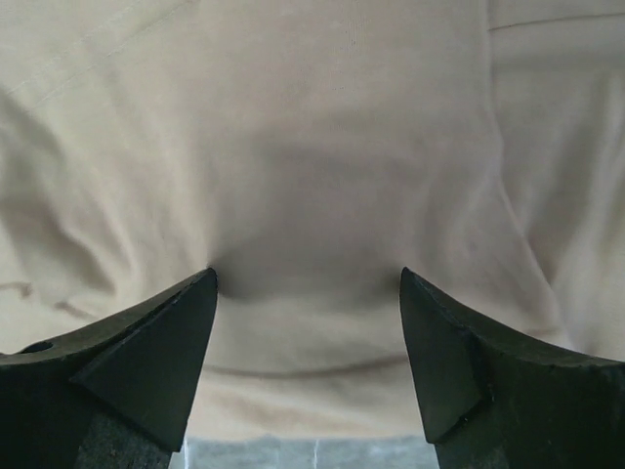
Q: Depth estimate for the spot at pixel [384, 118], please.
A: About 13.6 centimetres
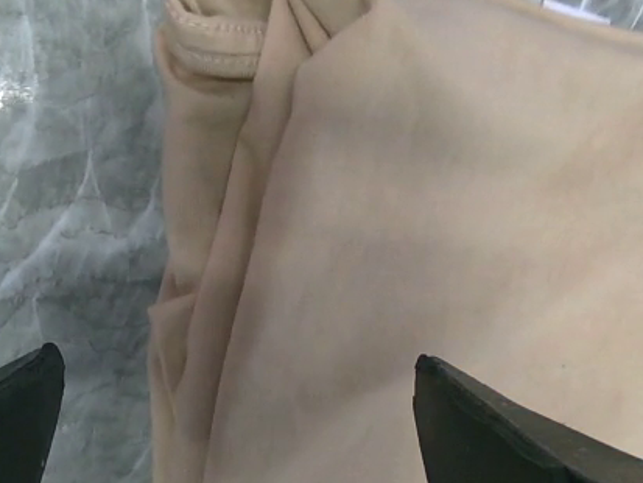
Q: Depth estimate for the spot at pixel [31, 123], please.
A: About 16.4 centimetres
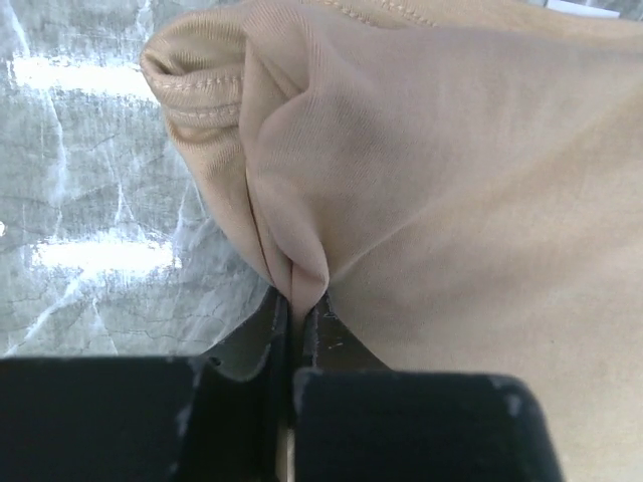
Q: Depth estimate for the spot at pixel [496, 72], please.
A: About 12.2 centimetres
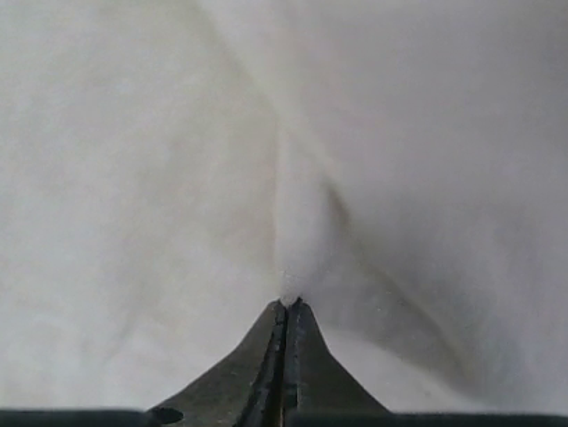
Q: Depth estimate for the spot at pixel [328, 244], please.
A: About 15.8 centimetres
